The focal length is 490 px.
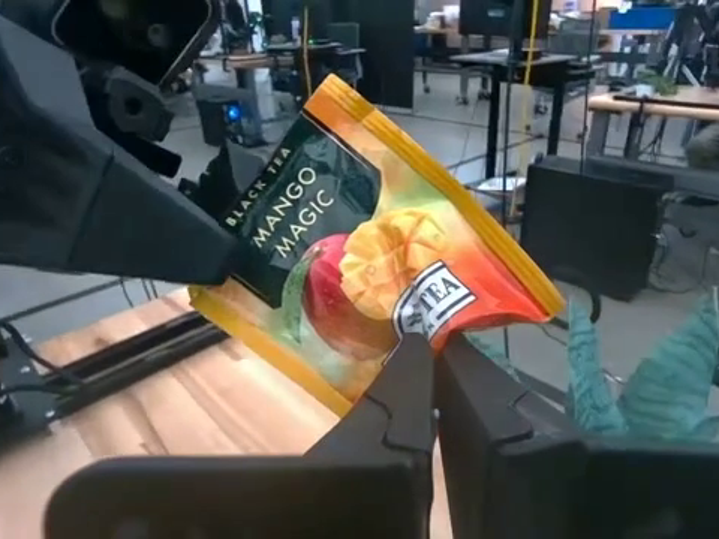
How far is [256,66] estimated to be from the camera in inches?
188.14

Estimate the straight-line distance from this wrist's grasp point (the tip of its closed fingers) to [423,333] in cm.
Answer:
0.8

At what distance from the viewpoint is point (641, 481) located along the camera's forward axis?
34mm

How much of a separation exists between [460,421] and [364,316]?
40 millimetres

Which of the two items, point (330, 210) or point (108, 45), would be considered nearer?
point (330, 210)

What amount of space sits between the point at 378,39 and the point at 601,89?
121.32 inches

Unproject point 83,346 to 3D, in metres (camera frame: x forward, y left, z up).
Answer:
(0.674, 0.375, -0.105)

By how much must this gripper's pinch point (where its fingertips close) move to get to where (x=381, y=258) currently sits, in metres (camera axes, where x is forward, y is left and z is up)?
(0.002, 0.011, 0.022)

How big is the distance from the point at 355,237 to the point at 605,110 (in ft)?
8.532

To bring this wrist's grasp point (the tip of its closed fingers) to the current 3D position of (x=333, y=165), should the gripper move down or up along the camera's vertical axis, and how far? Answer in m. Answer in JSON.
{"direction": "up", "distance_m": 0.044}

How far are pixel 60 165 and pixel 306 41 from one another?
16.891 feet

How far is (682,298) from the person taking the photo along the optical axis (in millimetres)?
2196

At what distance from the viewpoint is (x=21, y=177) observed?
0.413 ft

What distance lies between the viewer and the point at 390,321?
107mm

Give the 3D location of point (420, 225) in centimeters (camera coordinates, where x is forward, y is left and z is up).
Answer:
(10.9, -1.4, 1.0)

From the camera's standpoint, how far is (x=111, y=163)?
118 millimetres

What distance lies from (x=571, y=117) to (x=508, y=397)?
3.693m

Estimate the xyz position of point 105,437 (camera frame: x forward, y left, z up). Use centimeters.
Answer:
(53.6, 27.5, -18.3)

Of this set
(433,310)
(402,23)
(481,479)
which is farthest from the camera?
(402,23)

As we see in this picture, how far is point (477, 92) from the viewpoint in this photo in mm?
5899

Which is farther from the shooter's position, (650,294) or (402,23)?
(402,23)

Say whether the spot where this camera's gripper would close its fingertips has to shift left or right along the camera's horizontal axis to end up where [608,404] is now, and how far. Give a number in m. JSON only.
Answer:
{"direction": "right", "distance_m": 0.141}

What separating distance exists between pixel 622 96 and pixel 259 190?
2.663m

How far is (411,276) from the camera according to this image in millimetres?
107

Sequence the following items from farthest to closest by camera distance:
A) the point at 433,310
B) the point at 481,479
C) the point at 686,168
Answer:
the point at 686,168
the point at 433,310
the point at 481,479

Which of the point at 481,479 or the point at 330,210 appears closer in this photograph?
the point at 481,479

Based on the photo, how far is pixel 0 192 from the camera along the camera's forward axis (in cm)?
12.6
